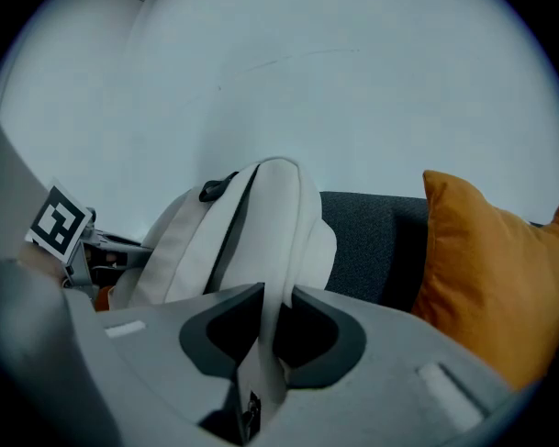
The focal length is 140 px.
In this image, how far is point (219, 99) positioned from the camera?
25.9cm

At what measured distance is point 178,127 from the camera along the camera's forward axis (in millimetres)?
324

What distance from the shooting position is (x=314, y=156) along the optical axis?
0.248 meters

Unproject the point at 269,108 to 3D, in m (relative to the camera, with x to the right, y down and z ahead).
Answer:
(-0.021, -0.239, 0.237)

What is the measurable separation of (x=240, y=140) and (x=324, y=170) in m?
0.204

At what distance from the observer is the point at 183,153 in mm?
354

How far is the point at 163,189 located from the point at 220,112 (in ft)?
1.243

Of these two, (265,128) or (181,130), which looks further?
(181,130)

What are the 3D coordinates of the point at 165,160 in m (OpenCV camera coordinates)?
(-0.413, -0.226, 0.387)

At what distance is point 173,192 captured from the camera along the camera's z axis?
425mm

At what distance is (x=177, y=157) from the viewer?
1.200 ft

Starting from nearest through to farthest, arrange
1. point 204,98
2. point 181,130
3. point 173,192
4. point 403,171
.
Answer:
point 403,171 → point 204,98 → point 181,130 → point 173,192

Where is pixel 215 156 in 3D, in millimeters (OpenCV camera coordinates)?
(-171, -177, 324)

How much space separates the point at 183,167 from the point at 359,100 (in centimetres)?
50.1

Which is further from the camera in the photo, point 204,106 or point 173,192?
point 173,192

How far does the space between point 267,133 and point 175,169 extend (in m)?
0.351

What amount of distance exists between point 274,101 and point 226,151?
166mm

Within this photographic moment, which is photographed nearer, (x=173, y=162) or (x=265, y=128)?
(x=265, y=128)

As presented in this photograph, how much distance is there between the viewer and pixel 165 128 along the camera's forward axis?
340mm

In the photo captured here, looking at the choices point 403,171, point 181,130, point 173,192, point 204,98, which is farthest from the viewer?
point 173,192

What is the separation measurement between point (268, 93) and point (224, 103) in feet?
0.397

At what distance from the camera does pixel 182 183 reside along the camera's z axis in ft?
1.297

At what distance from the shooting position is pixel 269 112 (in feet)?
0.788
